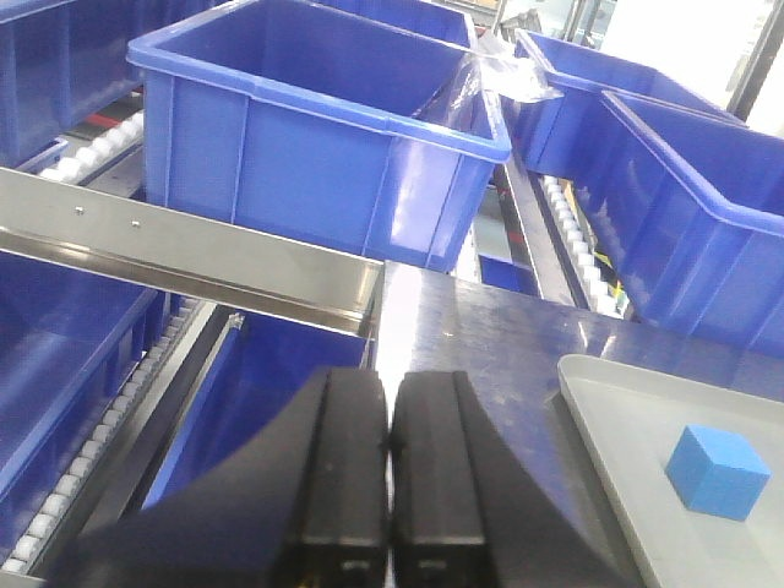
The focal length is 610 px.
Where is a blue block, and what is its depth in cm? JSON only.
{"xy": [719, 471], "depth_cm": 34.6}
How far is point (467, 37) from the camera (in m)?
1.071
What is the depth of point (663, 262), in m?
0.648
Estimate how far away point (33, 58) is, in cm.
62.8
